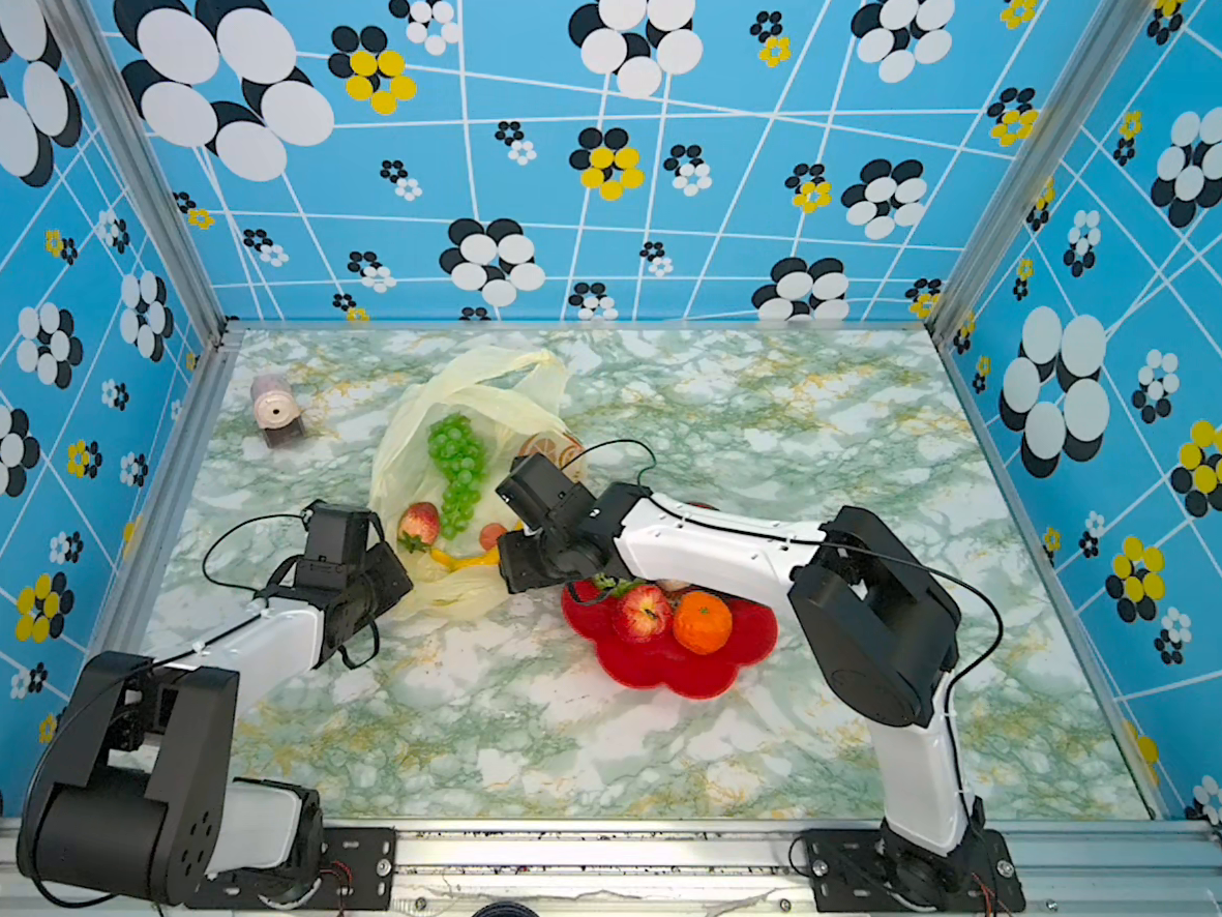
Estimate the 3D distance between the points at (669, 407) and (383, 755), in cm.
60.2
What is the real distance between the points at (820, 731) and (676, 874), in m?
0.217
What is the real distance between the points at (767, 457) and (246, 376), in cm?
78.1
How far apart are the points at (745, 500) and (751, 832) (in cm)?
39.5
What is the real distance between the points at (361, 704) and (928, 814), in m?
0.567
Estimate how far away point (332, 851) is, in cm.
75.7
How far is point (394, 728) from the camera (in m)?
0.841
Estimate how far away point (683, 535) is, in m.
0.618
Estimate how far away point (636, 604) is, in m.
0.862
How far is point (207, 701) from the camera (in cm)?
45.5
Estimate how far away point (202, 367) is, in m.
1.236
